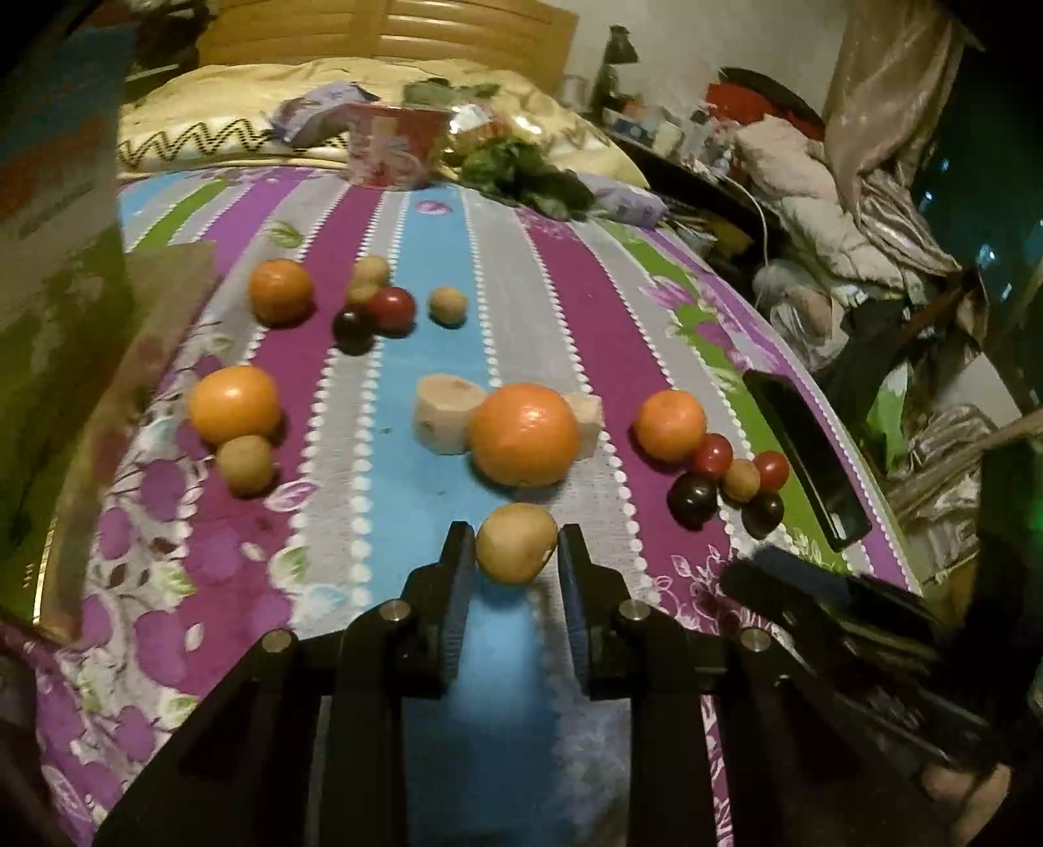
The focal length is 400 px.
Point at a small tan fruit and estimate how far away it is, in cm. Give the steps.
Position in the image: (515, 551)
Endpoints: (505, 584), (525, 503)
Apparent span = sqrt((525 - 505)^2 + (584 - 503)^2) = 83 px
True span ≈ 2.6 cm
Distance from the camera = focal length * true span / apparent span = 400 * 2.6 / 83 = 12.5 cm
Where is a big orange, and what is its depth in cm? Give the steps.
Position in the image: (525, 433)
Endpoints: (467, 436), (580, 436)
Apparent span = 580 - 467 = 113 px
True span ≈ 4.4 cm
Distance from the camera = focal length * true span / apparent span = 400 * 4.4 / 113 = 15.6 cm
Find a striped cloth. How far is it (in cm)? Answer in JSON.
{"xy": [416, 273], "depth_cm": 26.2}
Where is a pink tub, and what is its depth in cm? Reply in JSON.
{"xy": [392, 146], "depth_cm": 32.7}
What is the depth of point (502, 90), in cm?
52.9
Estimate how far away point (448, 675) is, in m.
0.069
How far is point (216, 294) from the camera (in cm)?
17.7
